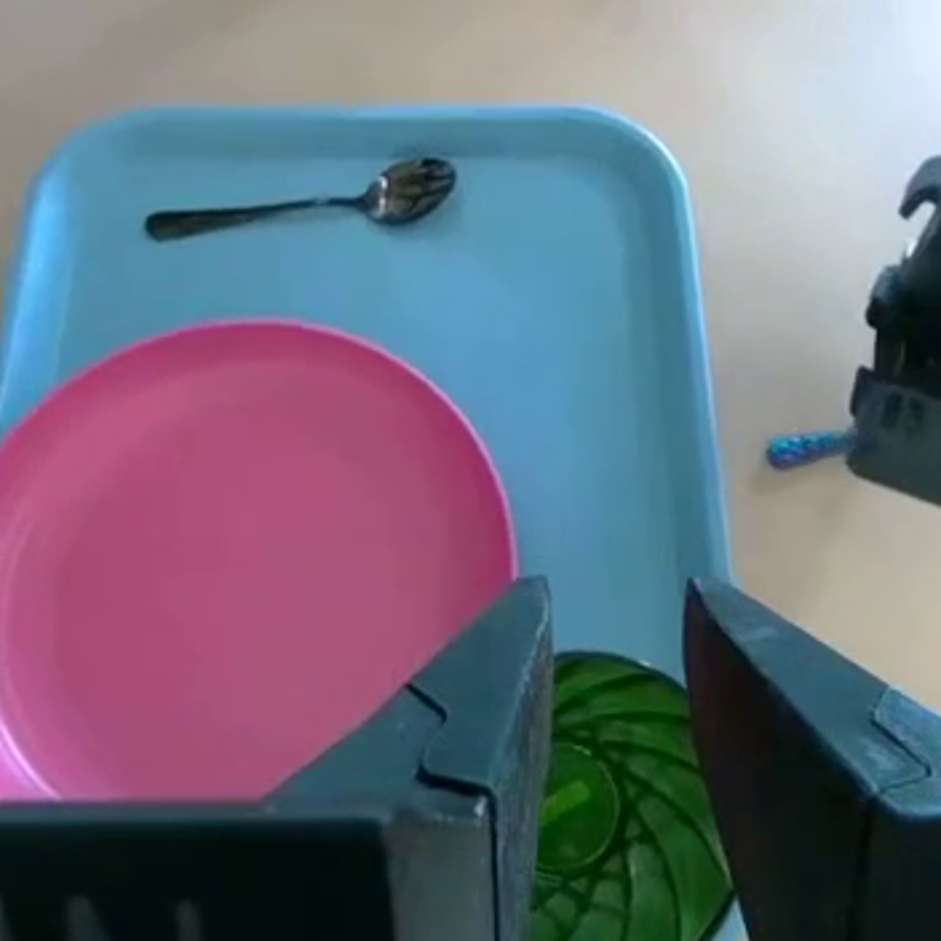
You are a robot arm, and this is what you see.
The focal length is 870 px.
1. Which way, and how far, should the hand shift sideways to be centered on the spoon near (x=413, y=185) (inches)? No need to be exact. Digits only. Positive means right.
-3
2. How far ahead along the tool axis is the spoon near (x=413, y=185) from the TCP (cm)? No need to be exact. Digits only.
41
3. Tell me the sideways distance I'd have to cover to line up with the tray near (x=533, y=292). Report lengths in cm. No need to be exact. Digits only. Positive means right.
-2
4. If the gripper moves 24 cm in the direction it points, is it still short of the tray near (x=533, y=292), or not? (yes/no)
yes
